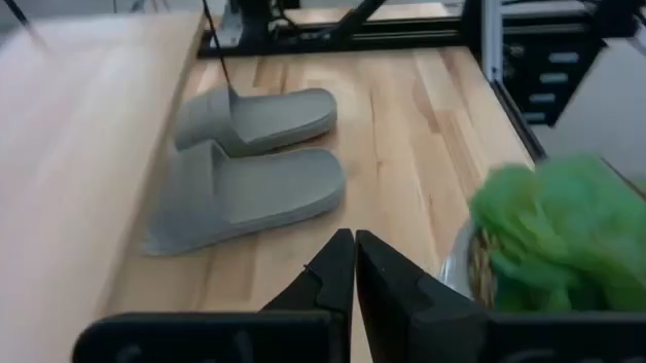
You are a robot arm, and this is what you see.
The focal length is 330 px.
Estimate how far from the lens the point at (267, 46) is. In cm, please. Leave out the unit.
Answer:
57.0
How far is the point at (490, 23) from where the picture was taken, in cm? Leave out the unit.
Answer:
49.3
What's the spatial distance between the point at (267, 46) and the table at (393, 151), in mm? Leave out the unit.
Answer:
303
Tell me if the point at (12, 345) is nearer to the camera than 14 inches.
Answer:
Yes
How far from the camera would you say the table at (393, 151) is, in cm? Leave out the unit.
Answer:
42.5
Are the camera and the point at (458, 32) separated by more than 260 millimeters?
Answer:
Yes
